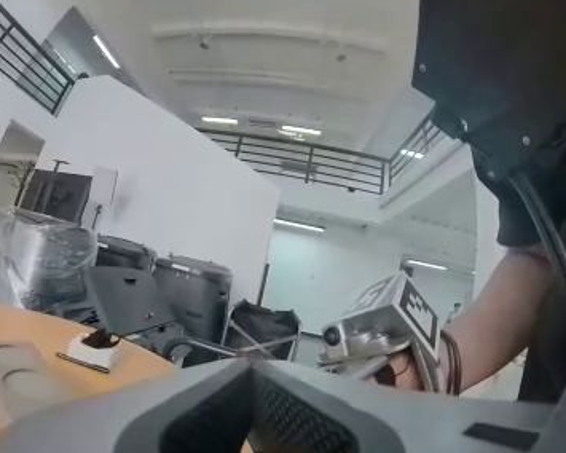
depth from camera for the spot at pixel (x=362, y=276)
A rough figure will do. 530 cm.
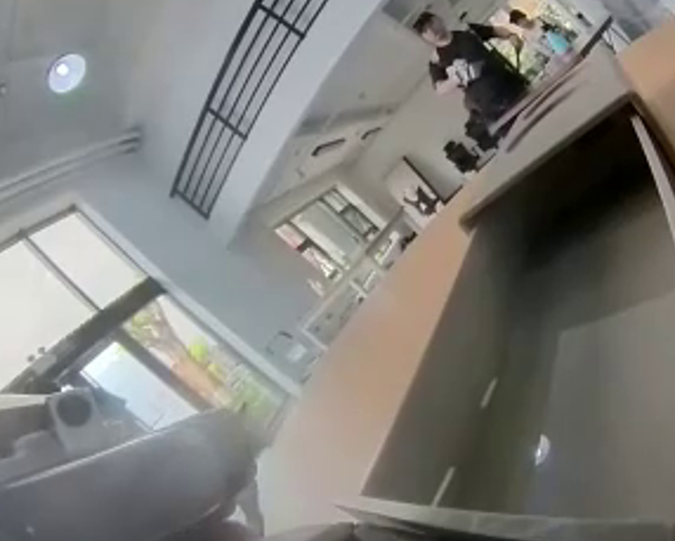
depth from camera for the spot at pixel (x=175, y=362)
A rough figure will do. 472 cm.
